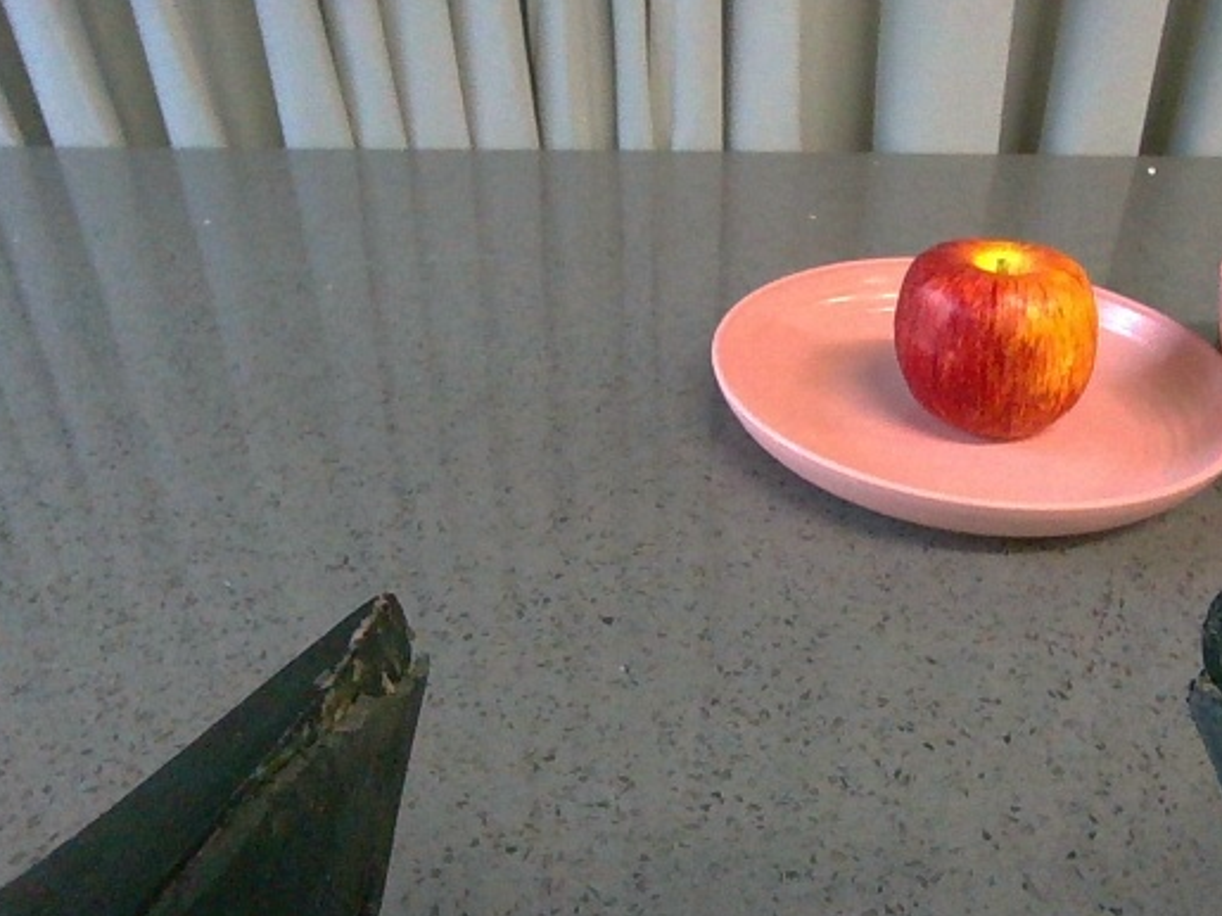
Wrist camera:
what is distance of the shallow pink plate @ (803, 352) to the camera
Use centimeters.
39.7 cm
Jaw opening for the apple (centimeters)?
6.7 cm
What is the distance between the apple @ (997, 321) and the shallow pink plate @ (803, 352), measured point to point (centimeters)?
10.3 cm
